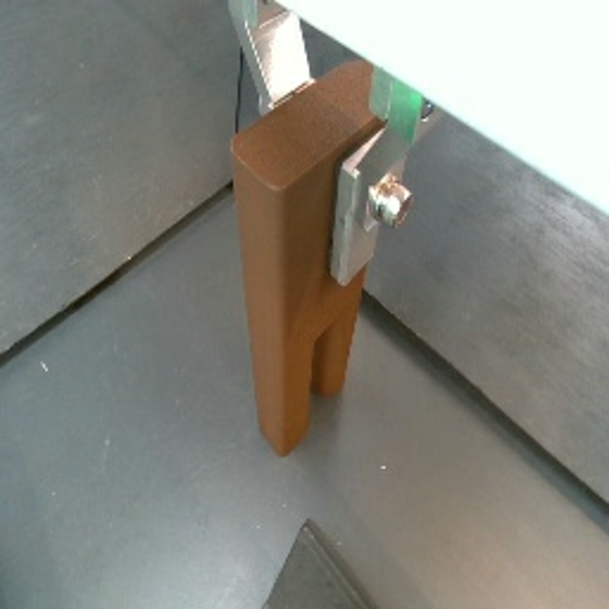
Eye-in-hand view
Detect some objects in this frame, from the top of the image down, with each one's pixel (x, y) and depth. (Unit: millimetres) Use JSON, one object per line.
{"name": "dark grey metal piece", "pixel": [117, 115], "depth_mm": 283}
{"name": "dark grey metal piece", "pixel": [496, 267], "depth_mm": 223}
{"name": "dark grey metal piece", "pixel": [312, 576], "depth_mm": 163}

